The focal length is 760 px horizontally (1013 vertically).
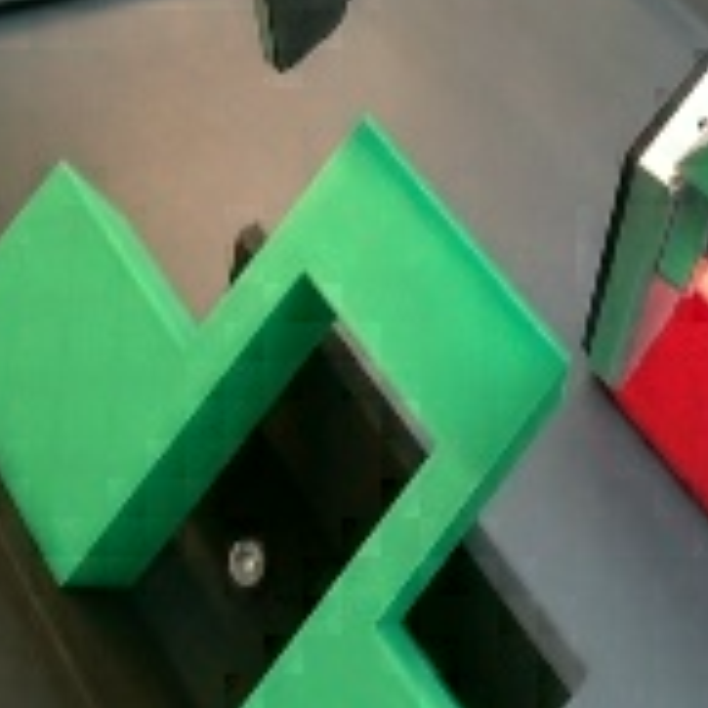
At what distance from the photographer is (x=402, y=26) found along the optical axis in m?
0.381

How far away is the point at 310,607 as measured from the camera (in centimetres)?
20.5

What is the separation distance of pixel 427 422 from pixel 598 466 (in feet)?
0.460

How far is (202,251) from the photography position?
0.267 m

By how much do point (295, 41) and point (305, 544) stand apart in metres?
0.103

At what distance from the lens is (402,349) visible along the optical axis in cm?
15.7

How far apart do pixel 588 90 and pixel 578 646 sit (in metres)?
0.255

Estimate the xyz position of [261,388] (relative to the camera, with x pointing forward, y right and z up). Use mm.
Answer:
(182, -22, -6)

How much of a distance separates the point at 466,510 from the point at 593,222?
223 mm

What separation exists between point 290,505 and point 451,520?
0.079 meters

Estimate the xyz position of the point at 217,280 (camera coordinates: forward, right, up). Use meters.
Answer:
(0.263, -0.046, 0.019)

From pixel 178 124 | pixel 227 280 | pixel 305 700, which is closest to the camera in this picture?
pixel 305 700

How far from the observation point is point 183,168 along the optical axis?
28.4 cm

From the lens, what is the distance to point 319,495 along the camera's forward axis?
0.701 ft

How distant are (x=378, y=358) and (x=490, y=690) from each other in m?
0.071

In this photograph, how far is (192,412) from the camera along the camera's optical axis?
0.165 metres

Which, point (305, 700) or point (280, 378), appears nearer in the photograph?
point (305, 700)

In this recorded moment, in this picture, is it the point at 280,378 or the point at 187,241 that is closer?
the point at 280,378

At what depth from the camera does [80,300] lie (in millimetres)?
176

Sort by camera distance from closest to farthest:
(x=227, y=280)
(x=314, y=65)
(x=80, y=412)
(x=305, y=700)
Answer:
(x=305, y=700) → (x=80, y=412) → (x=227, y=280) → (x=314, y=65)

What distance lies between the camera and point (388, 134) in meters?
0.331

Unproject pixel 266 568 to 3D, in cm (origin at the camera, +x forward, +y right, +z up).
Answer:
(20.6, -2.3, -4.3)
